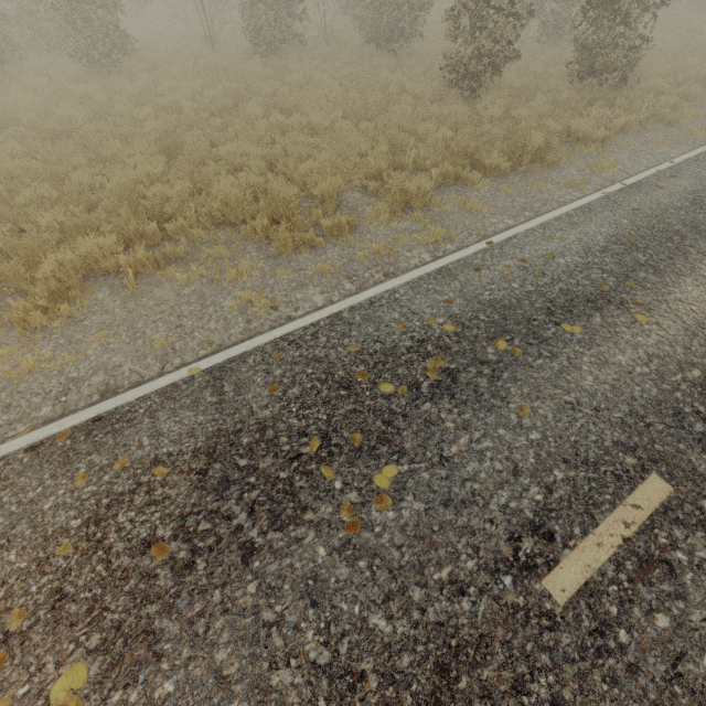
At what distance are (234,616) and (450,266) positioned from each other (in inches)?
192

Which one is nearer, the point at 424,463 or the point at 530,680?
the point at 530,680

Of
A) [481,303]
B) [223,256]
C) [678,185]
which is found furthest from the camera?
[678,185]

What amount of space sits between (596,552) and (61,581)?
13.3 ft

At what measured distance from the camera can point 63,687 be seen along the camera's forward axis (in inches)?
88.0

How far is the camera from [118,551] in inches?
110

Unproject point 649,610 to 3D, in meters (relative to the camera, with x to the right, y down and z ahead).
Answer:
(2.06, 1.79, 2.45)

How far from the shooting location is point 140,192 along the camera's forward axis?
23.2ft

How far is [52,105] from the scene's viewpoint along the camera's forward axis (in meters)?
11.7

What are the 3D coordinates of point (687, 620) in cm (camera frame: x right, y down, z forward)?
(229, 183, 241)

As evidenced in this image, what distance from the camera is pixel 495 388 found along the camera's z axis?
12.2 feet

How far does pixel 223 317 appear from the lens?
494cm

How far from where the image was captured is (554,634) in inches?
93.3

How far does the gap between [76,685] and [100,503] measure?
122 cm

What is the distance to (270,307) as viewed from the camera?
5.05 meters

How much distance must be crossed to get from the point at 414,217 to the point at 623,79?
10609 mm

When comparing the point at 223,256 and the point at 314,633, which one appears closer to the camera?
the point at 314,633

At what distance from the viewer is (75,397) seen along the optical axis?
4039 mm

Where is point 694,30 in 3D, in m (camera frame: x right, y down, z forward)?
(17.89, -16.91, 18.50)

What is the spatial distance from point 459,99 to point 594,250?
796 cm

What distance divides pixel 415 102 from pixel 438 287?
30.9ft

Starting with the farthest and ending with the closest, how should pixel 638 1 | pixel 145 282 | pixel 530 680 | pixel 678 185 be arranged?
pixel 638 1 > pixel 678 185 > pixel 145 282 > pixel 530 680

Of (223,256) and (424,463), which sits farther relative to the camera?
(223,256)
